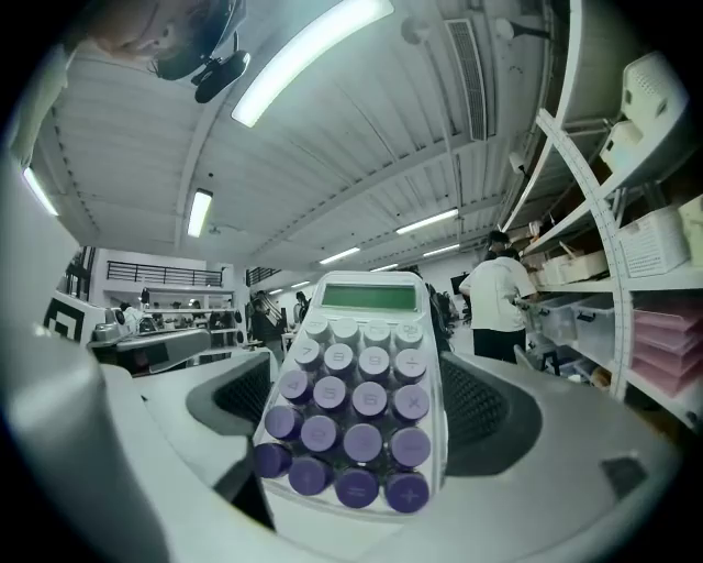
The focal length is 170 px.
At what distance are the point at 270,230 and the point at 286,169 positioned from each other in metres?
1.659

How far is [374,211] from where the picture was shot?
3108mm

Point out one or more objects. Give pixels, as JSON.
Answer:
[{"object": "calculator", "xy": [357, 401]}]

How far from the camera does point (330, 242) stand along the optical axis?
4230 mm

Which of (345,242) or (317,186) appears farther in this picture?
(345,242)

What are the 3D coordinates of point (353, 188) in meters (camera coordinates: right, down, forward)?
(-0.001, -1.283, 2.280)

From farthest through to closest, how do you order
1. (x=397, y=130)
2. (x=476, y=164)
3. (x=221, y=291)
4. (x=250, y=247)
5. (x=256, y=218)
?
(x=250, y=247) → (x=221, y=291) → (x=256, y=218) → (x=476, y=164) → (x=397, y=130)

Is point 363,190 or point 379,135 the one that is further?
point 363,190

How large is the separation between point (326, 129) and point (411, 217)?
262.2 cm

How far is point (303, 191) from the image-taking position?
89.88 inches

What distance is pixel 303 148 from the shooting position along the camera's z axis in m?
1.561

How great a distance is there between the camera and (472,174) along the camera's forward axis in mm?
2137

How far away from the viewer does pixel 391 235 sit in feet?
13.555

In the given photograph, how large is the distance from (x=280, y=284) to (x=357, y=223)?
3233 mm

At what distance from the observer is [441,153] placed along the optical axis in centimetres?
156.7

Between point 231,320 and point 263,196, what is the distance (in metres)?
2.679

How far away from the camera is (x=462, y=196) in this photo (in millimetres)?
2773

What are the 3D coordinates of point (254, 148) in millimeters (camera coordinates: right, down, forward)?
(-1075, -1379, 1388)
